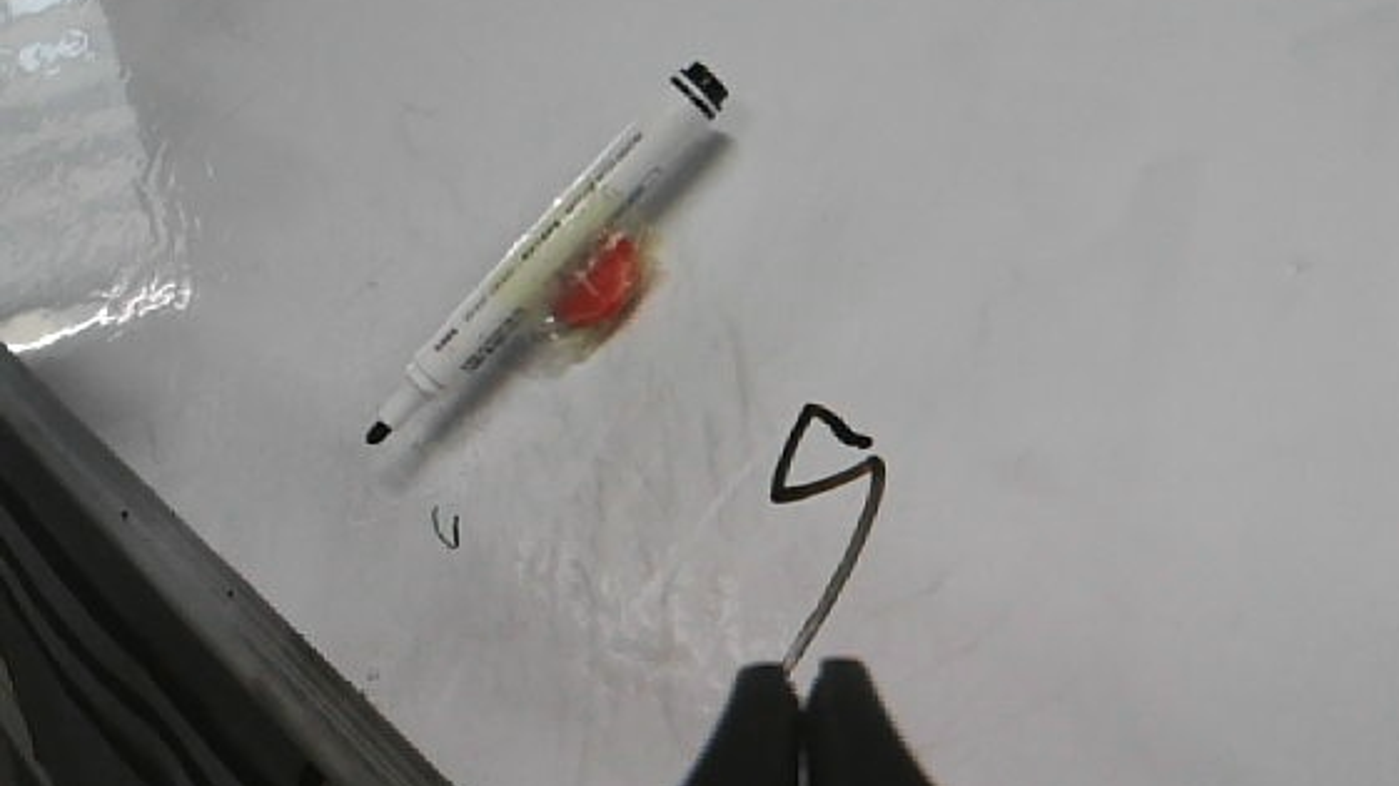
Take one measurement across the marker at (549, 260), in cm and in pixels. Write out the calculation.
Physical size ≈ 12.9 cm
Edges: (411, 416), (715, 75)
Size in the image = √((715 − 411)² + (416 − 75)²) = 457 px
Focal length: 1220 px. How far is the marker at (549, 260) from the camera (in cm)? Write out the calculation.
Distance = focal length × physical size / size in the image = 1220 × 12.9 / 457 = 34.4 cm
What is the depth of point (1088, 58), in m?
0.309
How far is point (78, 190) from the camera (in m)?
0.494
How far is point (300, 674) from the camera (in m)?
0.346
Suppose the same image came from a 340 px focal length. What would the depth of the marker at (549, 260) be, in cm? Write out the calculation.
Distance = focal length × physical size / size in the image = 340 × 12.9 / 457 = 9.6 cm
